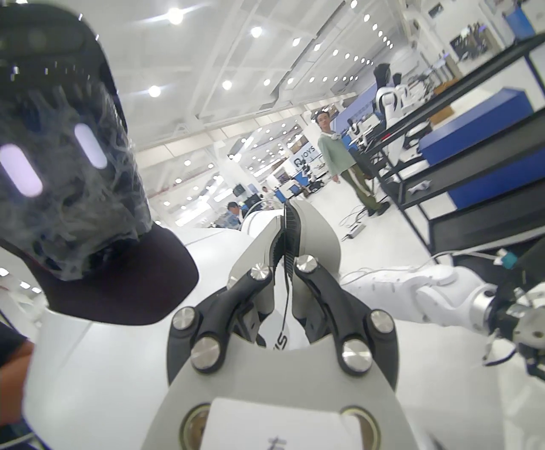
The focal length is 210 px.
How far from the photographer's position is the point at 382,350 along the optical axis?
0.062 m

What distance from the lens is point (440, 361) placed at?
99.5 cm

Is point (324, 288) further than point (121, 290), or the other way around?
point (121, 290)

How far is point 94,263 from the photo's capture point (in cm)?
17.6

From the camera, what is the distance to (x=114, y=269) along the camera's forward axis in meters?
0.195

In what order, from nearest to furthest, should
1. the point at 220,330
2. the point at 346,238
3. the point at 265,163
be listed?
the point at 220,330 < the point at 346,238 < the point at 265,163

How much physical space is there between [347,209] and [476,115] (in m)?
2.599

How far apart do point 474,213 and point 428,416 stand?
1.086 m

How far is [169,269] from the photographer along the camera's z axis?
0.226m

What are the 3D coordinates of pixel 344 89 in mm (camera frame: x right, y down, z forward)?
(2238, -4325, 6968)

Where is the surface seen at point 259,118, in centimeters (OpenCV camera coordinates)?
(-62.1, -295.1, 622.1)

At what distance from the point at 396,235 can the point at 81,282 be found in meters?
2.550

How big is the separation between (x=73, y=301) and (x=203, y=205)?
6.115 m

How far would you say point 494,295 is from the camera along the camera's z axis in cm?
27.9

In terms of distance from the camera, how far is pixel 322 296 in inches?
2.97

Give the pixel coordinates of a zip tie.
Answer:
(287, 297)

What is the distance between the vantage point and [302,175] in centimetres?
599.0

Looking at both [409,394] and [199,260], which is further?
[409,394]
